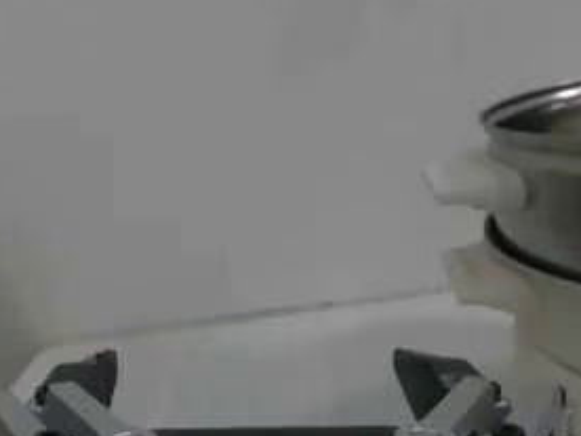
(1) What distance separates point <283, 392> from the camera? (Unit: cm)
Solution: 59.0 centimetres.
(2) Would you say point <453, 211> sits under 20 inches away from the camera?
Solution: No.
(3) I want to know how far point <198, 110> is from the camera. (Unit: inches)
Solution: 28.0 inches.
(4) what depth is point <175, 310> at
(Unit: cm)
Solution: 76.1 centimetres.
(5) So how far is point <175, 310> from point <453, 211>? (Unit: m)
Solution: 0.317 metres.
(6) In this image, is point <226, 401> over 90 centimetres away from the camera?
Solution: No.
